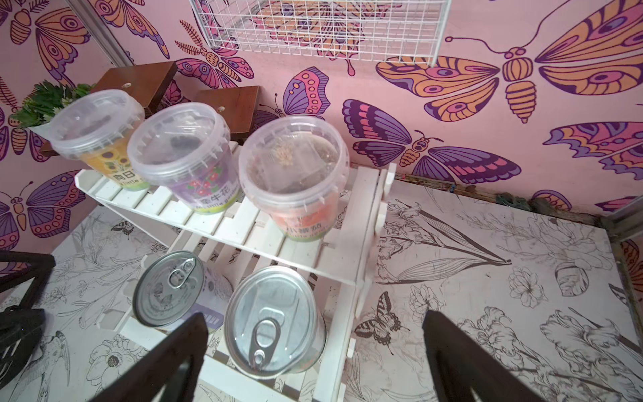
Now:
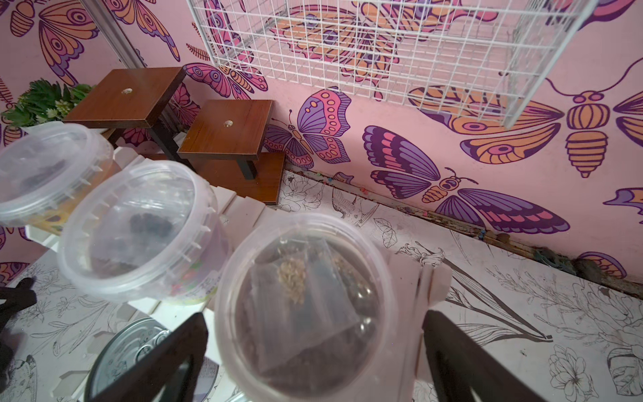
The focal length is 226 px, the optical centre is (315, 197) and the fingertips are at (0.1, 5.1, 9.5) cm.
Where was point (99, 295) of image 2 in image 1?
[156, 178]
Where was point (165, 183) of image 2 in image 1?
[191, 117]
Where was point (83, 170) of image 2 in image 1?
[127, 118]
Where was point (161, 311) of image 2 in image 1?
[192, 220]
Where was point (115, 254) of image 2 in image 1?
[163, 157]
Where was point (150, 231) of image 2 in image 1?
[185, 145]
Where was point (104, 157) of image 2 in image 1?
[139, 111]
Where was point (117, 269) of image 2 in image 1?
[167, 160]
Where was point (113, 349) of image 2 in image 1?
[149, 277]
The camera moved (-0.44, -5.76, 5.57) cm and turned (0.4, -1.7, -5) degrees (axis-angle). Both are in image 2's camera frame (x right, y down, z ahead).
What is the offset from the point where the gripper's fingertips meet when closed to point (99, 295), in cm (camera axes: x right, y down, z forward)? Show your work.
Match in image 1: (156, 178)
Lens distortion: small
Without the rotation = (156, 178) rotated by (-0.4, 1.7, 5) degrees = (168, 167)
Shift in y = 167 - 295 = -128 px
Pixels from centre = 167 - 197 = -30 px
Depth = (focal length × move down - pixels from centre × move ahead) / shift = (226 × (-5.76) - (-30) × 5.57) / (-128) = (-1301.76 - (-167.1)) / (-128) = -1134.66 / (-128) = 8.9 cm
Right of the camera ≈ -8.6 cm
Down from the camera ≈ 3.6 cm
From the fingertips = (right, down, depth) - fingertips = (-8.6, 3.6, 8.9) - (0.1, 5.1, 9.5) = (-8.7, -1.5, -0.6) cm
Would closing now pinch that exact spot? no
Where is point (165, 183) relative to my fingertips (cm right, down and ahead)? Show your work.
Match in image 1: (191, 117)
Lens distortion: small, but non-square pixels can throw off triangulation
Depth by eye ≈ 12.3 cm
Right of the camera = (x - centre x) × depth / focal length = (165 - 315) × 12.3 / 226 = -8.2 cm
Down from the camera = (y - centre y) × depth / focal length = (183 - 197) × 12.3 / 226 = -0.8 cm
From the fingertips = (right, down, depth) - fingertips = (-8.2, -0.8, 12.3) - (0.1, 5.1, 9.5) = (-8.3, -5.9, 2.8) cm
Would closing now pinch that exact spot? no
